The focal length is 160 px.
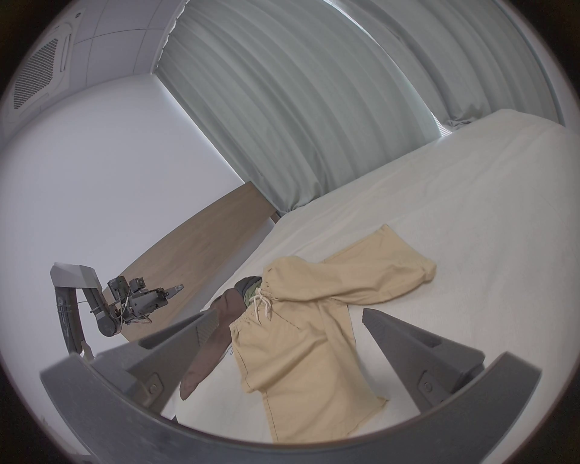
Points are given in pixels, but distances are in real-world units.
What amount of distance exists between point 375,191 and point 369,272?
514mm

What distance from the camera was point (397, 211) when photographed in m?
0.42

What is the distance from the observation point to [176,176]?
1.06 metres

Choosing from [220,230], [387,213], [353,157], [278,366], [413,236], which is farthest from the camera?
[220,230]

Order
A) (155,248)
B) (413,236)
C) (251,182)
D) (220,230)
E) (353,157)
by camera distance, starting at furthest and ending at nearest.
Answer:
1. (251,182)
2. (220,230)
3. (353,157)
4. (155,248)
5. (413,236)

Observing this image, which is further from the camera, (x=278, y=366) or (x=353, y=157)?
(x=353, y=157)

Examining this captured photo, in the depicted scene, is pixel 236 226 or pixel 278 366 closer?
pixel 278 366

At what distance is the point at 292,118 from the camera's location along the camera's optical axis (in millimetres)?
986

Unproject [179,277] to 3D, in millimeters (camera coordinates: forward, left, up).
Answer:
(813, 665, -276)

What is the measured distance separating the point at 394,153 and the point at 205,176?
147.3 cm

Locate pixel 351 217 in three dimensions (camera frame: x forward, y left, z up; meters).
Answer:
(0.595, -0.248, 0.056)

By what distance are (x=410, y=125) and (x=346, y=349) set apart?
1.15 meters

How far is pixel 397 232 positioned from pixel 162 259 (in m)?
1.15

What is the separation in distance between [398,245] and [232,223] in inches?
44.09

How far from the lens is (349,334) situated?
231 mm

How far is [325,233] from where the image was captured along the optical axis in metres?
0.63

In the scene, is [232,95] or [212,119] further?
[212,119]

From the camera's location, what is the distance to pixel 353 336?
0.23 metres

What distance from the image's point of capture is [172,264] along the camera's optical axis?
0.81 metres

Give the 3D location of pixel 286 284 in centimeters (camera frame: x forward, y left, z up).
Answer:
(41.4, 0.9, -14.3)

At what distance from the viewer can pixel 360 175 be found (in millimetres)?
1028

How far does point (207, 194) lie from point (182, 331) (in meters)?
1.36

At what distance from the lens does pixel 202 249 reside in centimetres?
97.1
